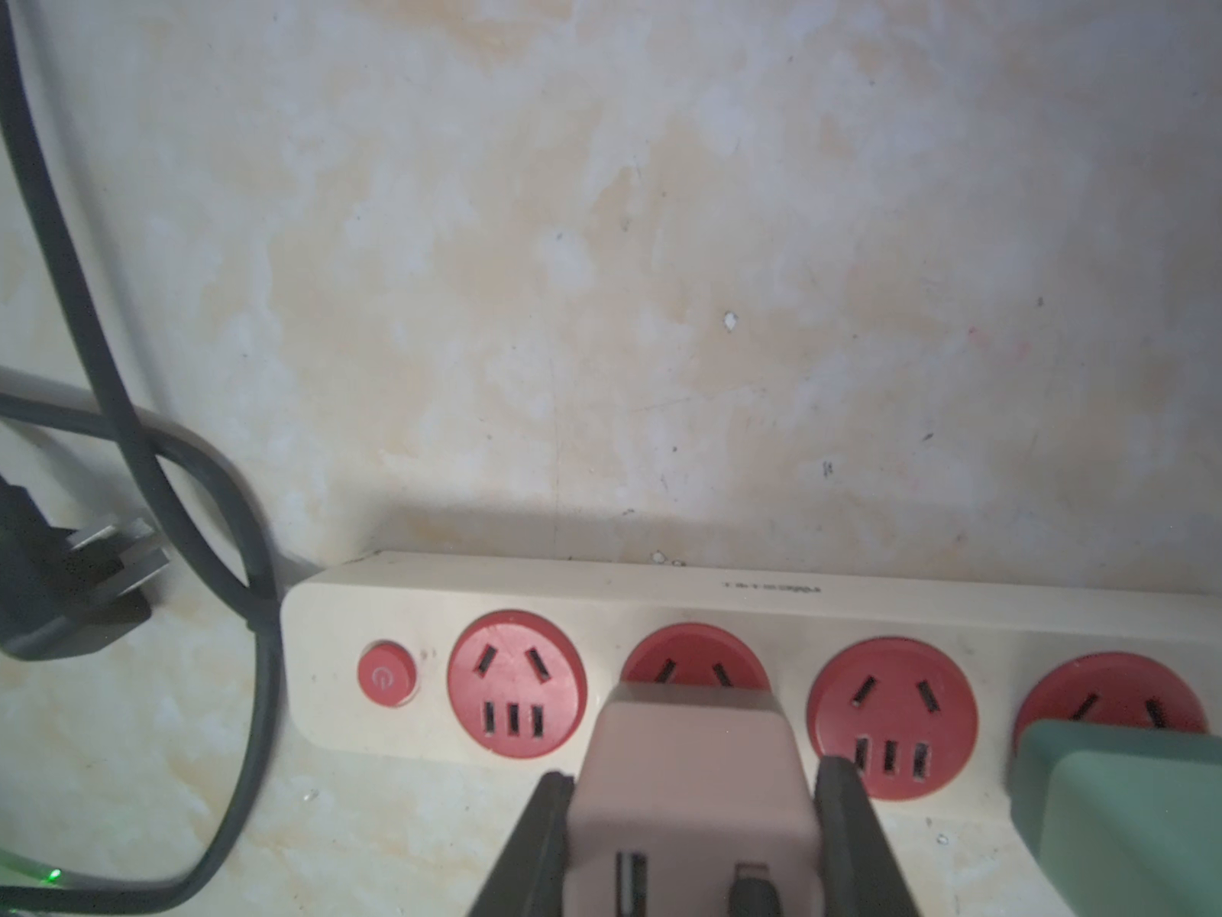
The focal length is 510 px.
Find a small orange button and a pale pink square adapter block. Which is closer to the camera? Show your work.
Small orange button: at (386, 675), depth ≈ 12.9 cm
Pale pink square adapter block: at (690, 745), depth ≈ 9.2 cm
Depths: 9.2 < 12.9
Answer: pale pink square adapter block
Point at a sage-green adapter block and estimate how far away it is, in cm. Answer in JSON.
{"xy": [1156, 801], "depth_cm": 8.8}
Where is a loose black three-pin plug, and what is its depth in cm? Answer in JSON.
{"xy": [46, 588], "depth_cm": 14.6}
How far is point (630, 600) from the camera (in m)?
0.121
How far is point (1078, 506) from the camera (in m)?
0.129
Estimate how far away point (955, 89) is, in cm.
12.0
